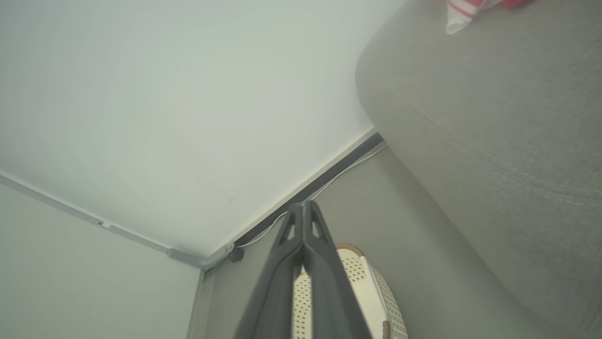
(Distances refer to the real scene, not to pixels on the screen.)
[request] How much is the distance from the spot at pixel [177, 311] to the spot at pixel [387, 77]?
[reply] About 102.8 cm.
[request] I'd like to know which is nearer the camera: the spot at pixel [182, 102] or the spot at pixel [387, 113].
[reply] Pretty sure it's the spot at pixel [387, 113].
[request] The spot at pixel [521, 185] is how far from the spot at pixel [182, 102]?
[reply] Around 73.2 cm, point to point.
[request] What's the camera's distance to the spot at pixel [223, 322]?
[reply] I'd say 87.7 cm.
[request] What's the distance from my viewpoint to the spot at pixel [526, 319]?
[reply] 34.7 cm.
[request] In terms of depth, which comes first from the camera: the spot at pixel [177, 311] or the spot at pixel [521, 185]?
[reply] The spot at pixel [521, 185], it seems.
